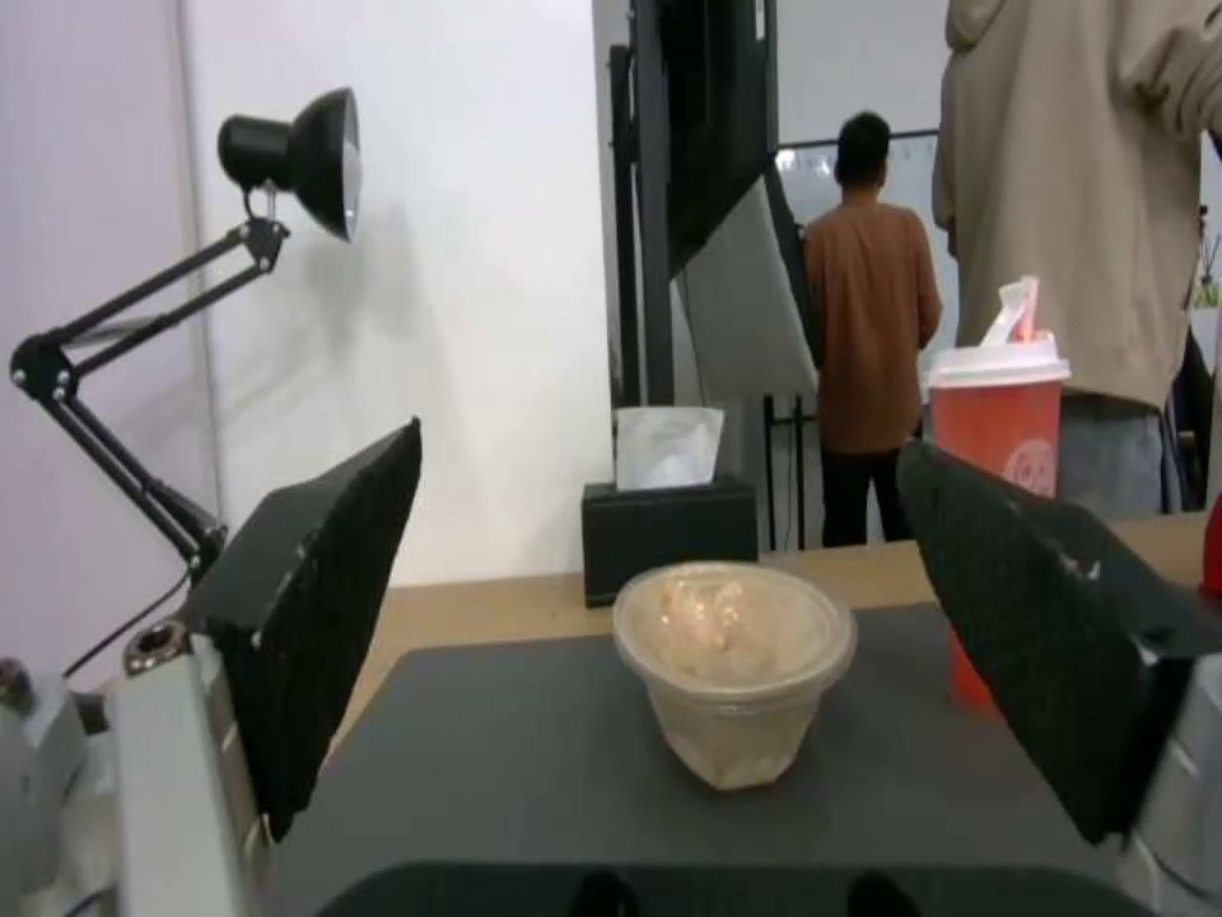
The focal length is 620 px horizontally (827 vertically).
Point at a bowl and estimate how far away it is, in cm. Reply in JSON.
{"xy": [736, 647], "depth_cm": 46.1}
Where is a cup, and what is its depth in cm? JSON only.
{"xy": [994, 396], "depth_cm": 38.9}
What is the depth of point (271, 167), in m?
0.649
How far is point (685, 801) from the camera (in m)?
0.361
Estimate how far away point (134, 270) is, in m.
0.782
